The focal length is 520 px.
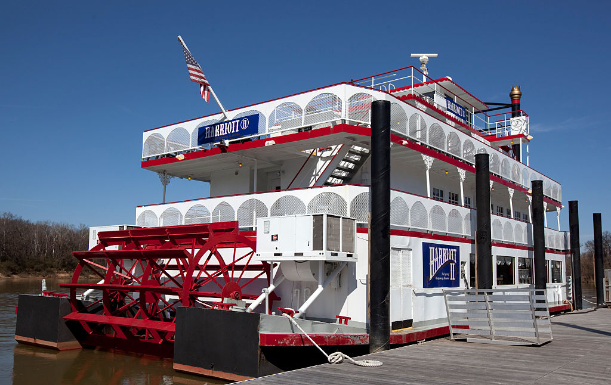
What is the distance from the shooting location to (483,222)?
529 inches

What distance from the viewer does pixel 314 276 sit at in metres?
10.5

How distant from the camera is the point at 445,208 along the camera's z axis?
42.3 feet

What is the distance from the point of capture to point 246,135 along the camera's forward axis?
43.9ft

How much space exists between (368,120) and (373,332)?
5.02 meters

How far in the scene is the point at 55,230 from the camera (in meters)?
68.0

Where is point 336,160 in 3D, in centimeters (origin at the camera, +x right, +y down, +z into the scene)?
(79, -81, 1311)

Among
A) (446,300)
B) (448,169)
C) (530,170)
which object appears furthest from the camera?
(530,170)

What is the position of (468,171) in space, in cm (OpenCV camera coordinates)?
(516, -65, 1636)

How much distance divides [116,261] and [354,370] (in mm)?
8751

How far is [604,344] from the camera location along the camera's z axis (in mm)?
10156

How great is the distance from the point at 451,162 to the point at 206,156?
6897 millimetres

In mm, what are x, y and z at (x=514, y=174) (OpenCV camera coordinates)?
(7711, -649, 19078)

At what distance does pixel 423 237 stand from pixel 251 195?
4151 mm

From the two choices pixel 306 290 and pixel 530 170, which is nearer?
pixel 306 290

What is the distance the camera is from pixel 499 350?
9.06 m

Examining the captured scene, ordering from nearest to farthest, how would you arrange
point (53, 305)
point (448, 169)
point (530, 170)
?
point (53, 305) → point (448, 169) → point (530, 170)

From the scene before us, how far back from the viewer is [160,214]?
46.6ft

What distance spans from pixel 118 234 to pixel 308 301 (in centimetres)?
644

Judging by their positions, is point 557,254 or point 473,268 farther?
point 557,254

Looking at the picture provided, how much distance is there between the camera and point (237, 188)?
52.1 ft

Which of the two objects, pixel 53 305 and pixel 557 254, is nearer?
pixel 53 305

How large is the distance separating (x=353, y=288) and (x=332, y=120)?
3783 mm
